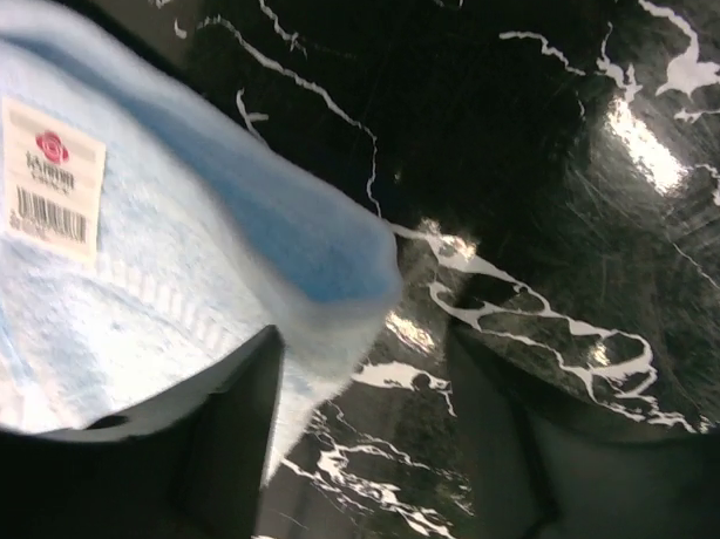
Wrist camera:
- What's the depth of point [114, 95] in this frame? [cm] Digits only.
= 12.1
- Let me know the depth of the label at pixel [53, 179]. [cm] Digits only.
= 13.9
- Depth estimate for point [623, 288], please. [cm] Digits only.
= 12.5
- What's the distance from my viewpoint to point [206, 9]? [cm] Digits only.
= 10.9
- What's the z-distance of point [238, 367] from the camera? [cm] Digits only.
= 10.6
